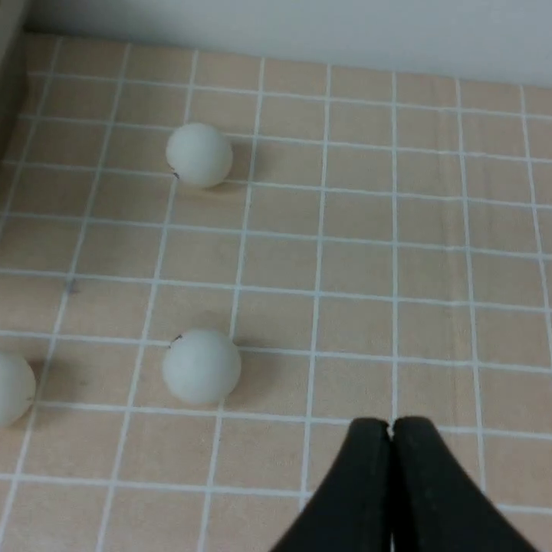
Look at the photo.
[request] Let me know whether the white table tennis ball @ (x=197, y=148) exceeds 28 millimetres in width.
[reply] yes
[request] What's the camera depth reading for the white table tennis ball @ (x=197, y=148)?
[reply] 424 millimetres
